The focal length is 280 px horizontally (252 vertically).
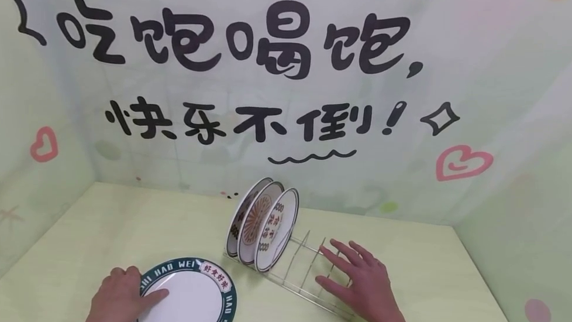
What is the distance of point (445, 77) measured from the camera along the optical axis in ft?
1.742

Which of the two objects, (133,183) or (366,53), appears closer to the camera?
(366,53)

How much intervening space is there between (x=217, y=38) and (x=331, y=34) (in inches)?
7.52

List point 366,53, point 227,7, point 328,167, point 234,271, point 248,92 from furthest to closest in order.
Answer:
1. point 328,167
2. point 234,271
3. point 248,92
4. point 366,53
5. point 227,7

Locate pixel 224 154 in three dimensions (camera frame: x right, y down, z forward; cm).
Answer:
(-14.5, -1.5, 65.6)

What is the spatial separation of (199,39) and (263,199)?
361 millimetres

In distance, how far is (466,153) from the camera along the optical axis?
0.643 metres

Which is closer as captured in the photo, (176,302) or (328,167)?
(176,302)

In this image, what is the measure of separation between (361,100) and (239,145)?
281mm

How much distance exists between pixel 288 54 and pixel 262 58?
0.046 metres

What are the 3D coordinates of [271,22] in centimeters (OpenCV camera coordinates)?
(-2.4, -24.9, 45.9)

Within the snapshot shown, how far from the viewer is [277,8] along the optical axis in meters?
0.447

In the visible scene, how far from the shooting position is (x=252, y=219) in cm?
57.4

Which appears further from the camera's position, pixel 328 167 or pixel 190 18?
pixel 328 167

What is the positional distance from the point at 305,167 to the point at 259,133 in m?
0.153

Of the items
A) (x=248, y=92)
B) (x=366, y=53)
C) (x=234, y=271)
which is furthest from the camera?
(x=234, y=271)

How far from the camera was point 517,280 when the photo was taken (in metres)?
0.594

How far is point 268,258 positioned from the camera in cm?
58.5

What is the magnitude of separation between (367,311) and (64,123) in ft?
2.384

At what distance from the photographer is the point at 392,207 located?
761 millimetres

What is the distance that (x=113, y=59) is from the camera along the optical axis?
0.502 metres

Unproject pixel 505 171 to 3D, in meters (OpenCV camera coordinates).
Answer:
(0.475, 0.024, 0.629)

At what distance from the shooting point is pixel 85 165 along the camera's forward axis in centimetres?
69.0
